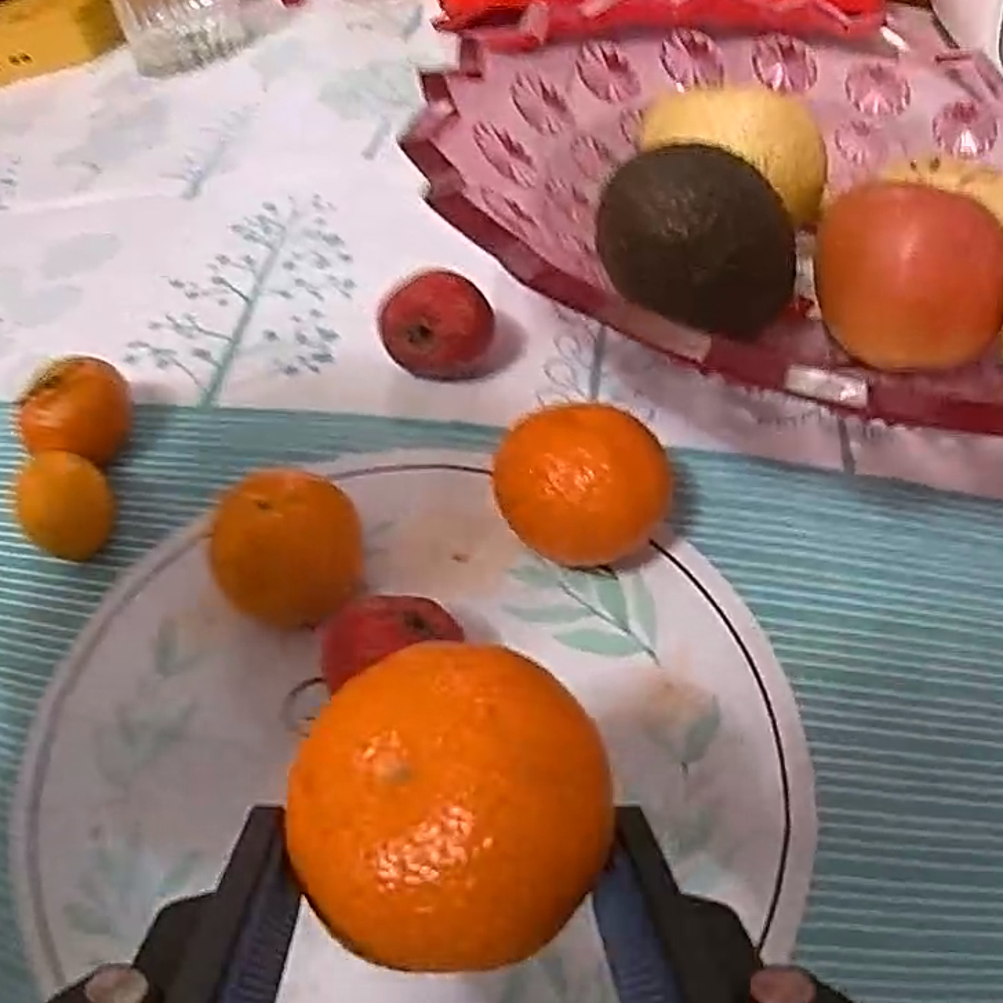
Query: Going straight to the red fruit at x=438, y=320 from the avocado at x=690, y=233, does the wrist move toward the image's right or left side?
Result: left
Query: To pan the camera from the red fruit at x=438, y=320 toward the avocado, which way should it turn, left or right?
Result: right
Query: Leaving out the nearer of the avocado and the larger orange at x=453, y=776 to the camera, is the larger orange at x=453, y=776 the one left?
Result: no
